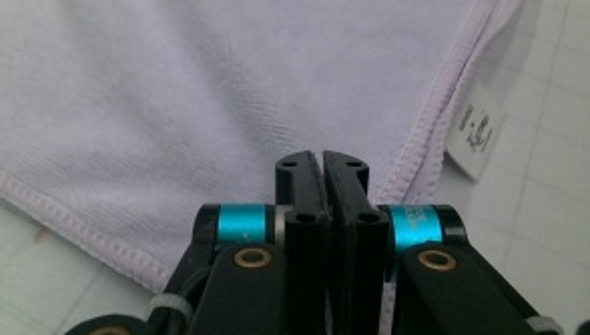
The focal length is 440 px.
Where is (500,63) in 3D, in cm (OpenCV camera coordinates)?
(7.2, -3.7, 15.5)

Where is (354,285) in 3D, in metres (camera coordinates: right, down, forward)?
(0.010, 0.021, 0.077)

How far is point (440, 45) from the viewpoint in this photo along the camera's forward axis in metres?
0.158

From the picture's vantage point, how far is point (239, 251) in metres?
0.071

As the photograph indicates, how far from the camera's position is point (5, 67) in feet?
0.467

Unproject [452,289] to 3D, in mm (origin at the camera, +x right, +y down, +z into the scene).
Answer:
(23, 18, 64)

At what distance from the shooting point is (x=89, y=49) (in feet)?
0.488

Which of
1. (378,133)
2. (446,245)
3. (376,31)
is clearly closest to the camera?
(446,245)

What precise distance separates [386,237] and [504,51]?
11.5cm

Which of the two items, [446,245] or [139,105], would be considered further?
[139,105]

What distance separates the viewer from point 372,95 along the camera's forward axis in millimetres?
144

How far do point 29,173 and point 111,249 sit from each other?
0.037 metres

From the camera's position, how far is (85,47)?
0.149m

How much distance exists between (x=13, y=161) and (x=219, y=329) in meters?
0.105

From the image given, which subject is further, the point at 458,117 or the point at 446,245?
the point at 458,117

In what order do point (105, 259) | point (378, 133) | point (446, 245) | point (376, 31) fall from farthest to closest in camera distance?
point (376, 31)
point (378, 133)
point (105, 259)
point (446, 245)

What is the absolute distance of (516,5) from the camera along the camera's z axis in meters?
0.172

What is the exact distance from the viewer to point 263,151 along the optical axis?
131 mm

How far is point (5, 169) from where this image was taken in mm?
124

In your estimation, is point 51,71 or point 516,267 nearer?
point 516,267

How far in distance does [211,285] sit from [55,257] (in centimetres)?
7.1

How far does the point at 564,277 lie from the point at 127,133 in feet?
0.424

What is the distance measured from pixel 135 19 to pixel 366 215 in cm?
12.4
